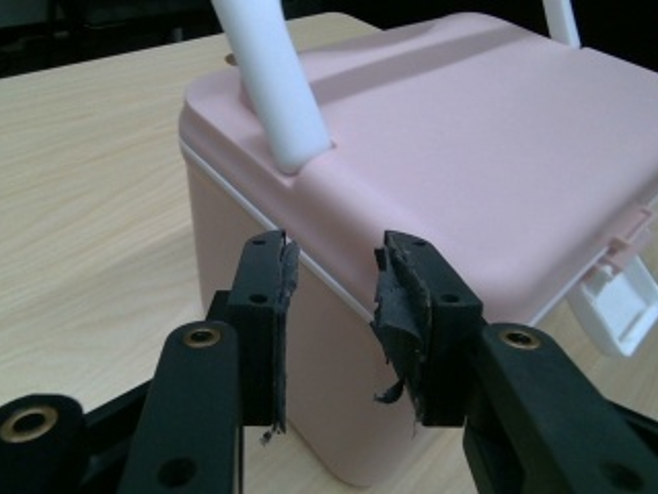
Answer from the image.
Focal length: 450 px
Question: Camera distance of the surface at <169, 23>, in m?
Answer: 1.240 m

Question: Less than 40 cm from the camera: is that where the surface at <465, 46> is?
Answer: Yes

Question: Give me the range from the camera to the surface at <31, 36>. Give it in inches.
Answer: 66.7 in

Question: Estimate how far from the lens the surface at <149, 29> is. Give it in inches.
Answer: 47.6 in

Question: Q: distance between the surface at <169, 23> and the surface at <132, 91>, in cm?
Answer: 94.8 cm

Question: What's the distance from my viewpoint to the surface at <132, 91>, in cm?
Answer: 45.8 cm

